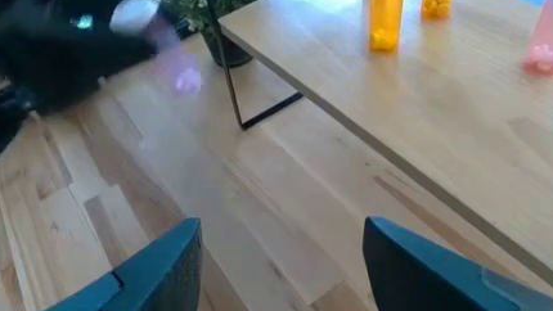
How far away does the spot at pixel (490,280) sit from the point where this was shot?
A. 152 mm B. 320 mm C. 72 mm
C.
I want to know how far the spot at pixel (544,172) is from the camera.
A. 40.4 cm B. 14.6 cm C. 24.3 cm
C.
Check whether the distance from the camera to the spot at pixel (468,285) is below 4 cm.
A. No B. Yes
A.
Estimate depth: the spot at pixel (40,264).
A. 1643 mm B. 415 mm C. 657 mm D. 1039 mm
B.
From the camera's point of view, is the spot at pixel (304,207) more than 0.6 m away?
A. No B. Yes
A.
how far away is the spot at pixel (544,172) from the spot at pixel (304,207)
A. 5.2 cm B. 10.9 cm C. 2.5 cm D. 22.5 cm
D.
